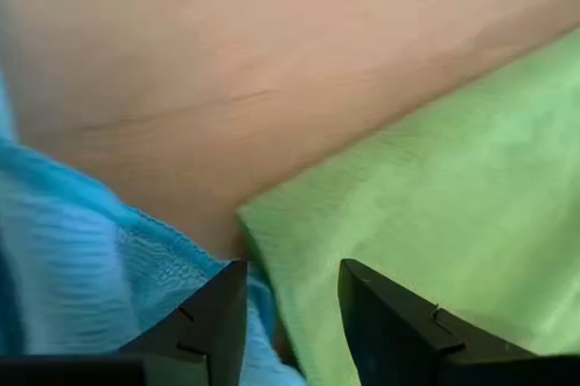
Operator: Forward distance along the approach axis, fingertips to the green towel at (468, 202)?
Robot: 52 mm.
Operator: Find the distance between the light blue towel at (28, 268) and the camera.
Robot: 89 mm.
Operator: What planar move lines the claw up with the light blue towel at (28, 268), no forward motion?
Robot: Left by 63 mm; up by 13 mm.
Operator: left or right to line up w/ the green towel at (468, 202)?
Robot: Right.
